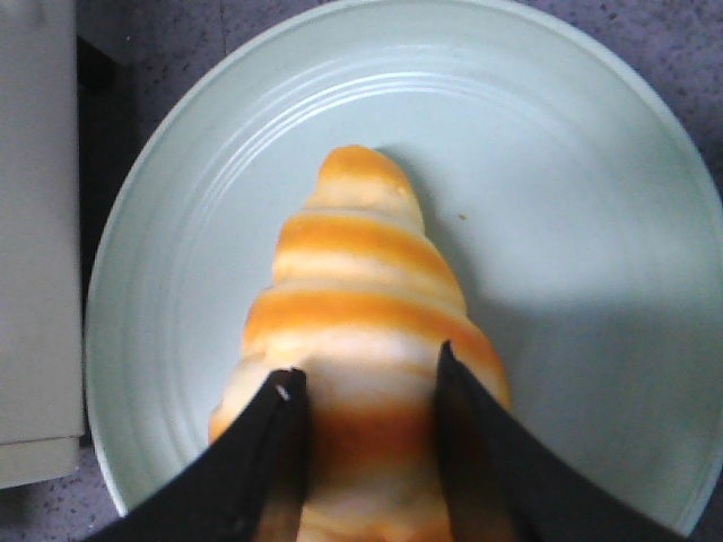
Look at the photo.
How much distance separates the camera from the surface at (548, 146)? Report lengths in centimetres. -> 16.8
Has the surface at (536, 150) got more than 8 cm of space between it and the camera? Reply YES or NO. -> YES
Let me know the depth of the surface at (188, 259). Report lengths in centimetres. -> 21.0
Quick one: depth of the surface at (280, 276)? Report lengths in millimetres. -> 155
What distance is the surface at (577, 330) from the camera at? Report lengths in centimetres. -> 15.8
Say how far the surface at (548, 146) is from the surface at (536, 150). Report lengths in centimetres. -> 0.4
